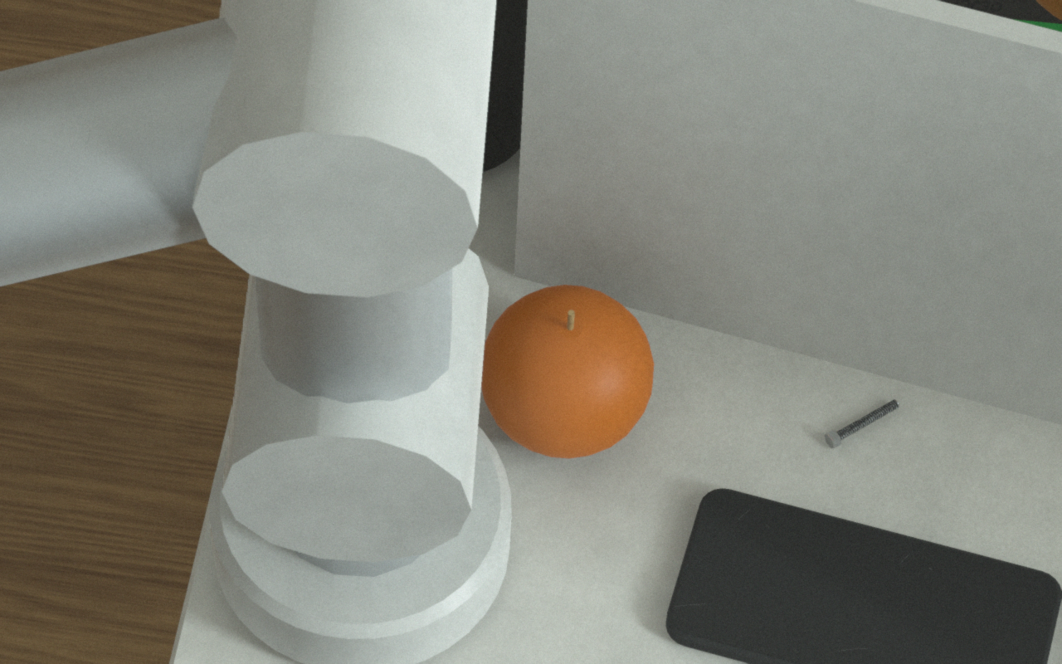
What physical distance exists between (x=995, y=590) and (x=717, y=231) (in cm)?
17.1

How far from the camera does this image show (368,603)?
1.195 meters

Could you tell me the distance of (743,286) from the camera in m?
1.276

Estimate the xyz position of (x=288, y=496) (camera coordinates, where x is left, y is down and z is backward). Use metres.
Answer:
(0.083, 0.057, -1.128)

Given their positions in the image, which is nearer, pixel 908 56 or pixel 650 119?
pixel 908 56

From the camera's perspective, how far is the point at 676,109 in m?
1.198

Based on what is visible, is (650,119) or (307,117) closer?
(307,117)

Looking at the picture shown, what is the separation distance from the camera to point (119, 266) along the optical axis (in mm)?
2273

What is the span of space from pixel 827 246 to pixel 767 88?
9.1 centimetres

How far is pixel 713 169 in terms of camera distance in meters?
1.221

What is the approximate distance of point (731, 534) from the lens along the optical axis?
1247 mm

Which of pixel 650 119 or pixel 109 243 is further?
pixel 650 119

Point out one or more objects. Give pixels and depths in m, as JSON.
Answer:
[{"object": "phone", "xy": [849, 593], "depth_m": 1.235}]

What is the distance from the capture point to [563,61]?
1.194 meters

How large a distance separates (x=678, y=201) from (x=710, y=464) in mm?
106

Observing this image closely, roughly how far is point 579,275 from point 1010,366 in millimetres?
173

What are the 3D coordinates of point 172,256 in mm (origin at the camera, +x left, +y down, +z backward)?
(248, -53, -2279)

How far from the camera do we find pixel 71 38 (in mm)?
2381
